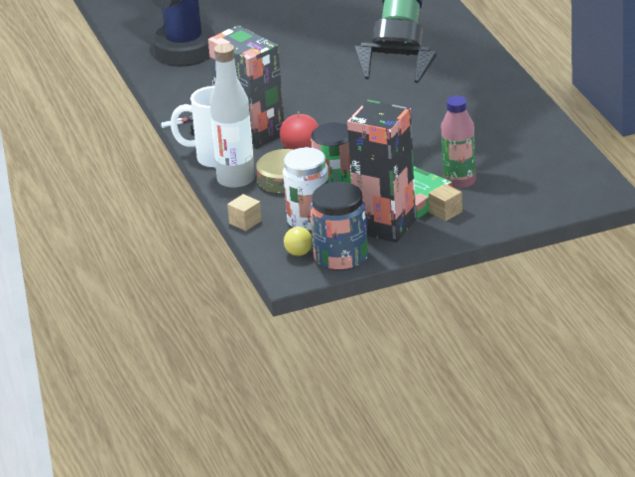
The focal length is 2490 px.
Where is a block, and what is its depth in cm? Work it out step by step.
Pixel: (244, 212)
Edge pixels: (242, 195), (246, 229)
Size in pixels = √((246 − 242)² + (229 − 195)²) = 34 px
Actual size ≈ 5.5 cm
Depth = focal length × actual size ÷ size in pixels = 2490 × 5.5 ÷ 34 = 402.8 cm
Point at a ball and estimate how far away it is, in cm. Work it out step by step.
Pixel: (298, 240)
Edge pixels: (288, 251), (308, 231)
Size in pixels = √((308 − 288)² + (251 − 231)²) = 28 px
Actual size ≈ 4.1 cm
Depth = focal length × actual size ÷ size in pixels = 2490 × 4.1 ÷ 28 = 364.6 cm
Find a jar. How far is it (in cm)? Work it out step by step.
Pixel: (303, 184)
Edge pixels: (305, 148), (305, 229)
Size in pixels = 229 − 148 = 81 px
Actual size ≈ 12.2 cm
Depth = focal length × actual size ÷ size in pixels = 2490 × 12.2 ÷ 81 = 375.0 cm
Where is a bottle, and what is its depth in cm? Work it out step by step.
Pixel: (230, 122)
Edge pixels: (211, 116), (248, 113)
Size in pixels = √((248 − 211)² + (116 − 113)²) = 37 px
Actual size ≈ 5.7 cm
Depth = focal length × actual size ÷ size in pixels = 2490 × 5.7 ÷ 37 = 383.6 cm
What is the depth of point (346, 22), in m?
4.333
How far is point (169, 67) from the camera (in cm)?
423.8
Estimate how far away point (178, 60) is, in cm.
422.8
